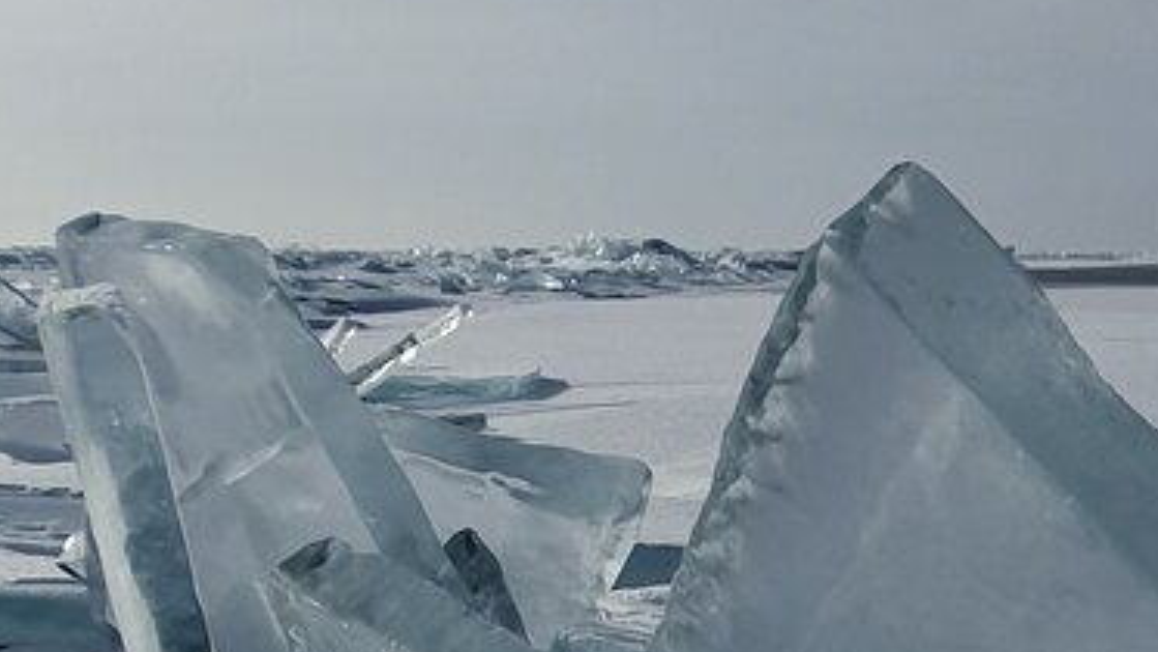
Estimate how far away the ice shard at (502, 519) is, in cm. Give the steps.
Edges: (403, 474), (650, 474)
Actual span: about 24.4 cm
Span in pixels = 650 - 403 = 247 px
Focal length: about 2290 px
Depth = focal length * actual span / span in pixels = 2290 * 24.4 / 247 = 226.2 cm
